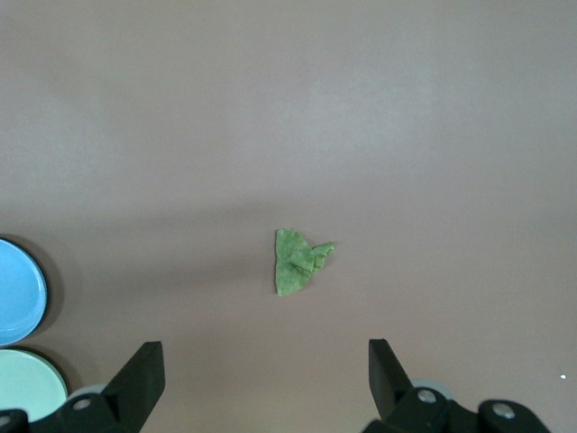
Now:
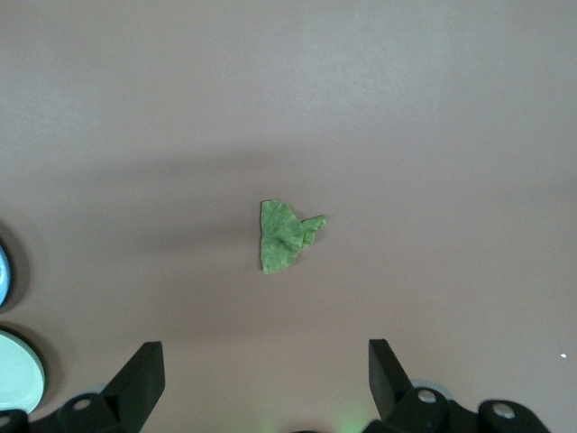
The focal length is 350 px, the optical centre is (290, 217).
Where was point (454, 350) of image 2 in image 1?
[457, 371]
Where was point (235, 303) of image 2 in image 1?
[251, 325]
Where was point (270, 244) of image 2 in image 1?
[284, 269]
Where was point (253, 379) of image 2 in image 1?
[266, 402]
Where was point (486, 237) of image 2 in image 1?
[478, 261]
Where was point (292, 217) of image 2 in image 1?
[304, 244]
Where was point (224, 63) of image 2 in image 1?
[245, 112]
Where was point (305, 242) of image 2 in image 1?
[315, 266]
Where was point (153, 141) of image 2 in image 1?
[183, 177]
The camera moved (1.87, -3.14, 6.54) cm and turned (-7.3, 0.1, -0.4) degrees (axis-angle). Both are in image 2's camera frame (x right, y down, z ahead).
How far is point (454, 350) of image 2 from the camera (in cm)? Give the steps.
Match in image 1: (457, 371)
Lens distortion: small
Corrected for the turn = (457, 371) rotated by (7.3, -0.1, 0.4) degrees = (448, 321)
Shift in y = 321 - 350 = -29 px
Pixels from centre = 321 - 217 = 104 px
Depth = (focal length · move down - pixels from centre · move ahead) / shift = (350 · (-3.14) - 104 · 6.54) / (-29) = (-1099 - 680.16) / (-29) = -1779.16 / (-29) = 61.4 cm
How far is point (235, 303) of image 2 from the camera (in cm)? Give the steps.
Match in image 1: (251, 325)
Lens distortion: small
Corrected for the turn = (251, 325) rotated by (7.3, -0.1, 0.4) degrees = (251, 278)
Shift in y = 278 - 303 = -25 px
Pixels from centre = 278 - 217 = 61 px
Depth = (focal length · move down - pixels from centre · move ahead) / shift = (350 · (-3.14) - 61 · 6.54) / (-25) = (-1099 - 398.94) / (-25) = -1497.94 / (-25) = 59.9 cm
